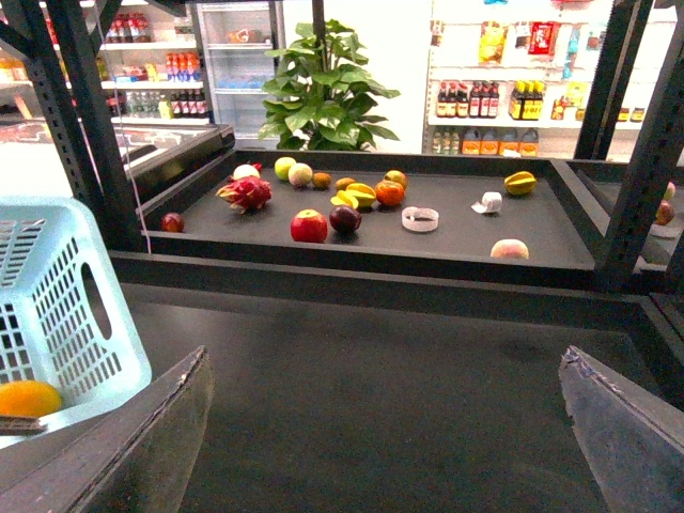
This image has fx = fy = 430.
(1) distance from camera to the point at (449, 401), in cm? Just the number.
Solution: 66.3
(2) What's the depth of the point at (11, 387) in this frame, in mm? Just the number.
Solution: 494
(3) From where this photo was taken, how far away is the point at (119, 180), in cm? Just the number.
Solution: 91.4
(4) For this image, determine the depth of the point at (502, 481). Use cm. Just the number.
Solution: 55.2
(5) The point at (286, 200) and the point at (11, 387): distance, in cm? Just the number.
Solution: 95.0
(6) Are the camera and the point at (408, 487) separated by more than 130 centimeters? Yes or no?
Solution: no
